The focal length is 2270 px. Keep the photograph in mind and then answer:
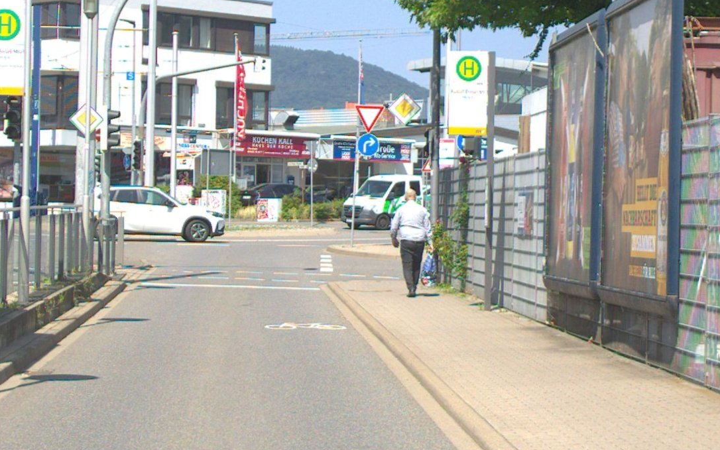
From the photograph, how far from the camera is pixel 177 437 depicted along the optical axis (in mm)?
14611

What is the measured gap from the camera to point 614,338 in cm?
2284

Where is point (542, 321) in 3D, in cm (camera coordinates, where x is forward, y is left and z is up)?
(2648, -212, -112)

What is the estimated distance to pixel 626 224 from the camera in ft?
72.0

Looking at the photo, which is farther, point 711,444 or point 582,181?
point 582,181

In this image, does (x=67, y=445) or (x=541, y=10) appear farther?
(x=541, y=10)

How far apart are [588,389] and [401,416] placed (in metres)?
1.96

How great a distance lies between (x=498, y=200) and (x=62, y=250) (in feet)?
28.4

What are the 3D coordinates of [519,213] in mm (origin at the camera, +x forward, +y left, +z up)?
(31913, -2235, 165)

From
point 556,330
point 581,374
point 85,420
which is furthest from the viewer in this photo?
point 556,330

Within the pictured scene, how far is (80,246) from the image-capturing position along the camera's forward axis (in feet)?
104

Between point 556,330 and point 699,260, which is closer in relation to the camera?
point 699,260

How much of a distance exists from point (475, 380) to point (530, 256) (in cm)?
1186

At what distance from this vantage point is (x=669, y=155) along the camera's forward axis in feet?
64.8

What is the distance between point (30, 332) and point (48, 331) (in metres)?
1.61

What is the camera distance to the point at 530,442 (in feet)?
46.0

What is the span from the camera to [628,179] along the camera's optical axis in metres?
22.1

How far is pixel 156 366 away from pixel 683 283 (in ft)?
15.9

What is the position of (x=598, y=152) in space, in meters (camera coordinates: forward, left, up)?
(24.01, -2.51, 0.77)

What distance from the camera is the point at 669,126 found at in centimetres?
1972

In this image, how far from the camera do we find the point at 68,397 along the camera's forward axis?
17.3 metres

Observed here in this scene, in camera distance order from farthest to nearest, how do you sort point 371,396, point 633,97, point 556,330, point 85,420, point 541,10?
point 541,10 → point 556,330 → point 633,97 → point 371,396 → point 85,420

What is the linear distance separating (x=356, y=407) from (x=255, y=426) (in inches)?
65.4
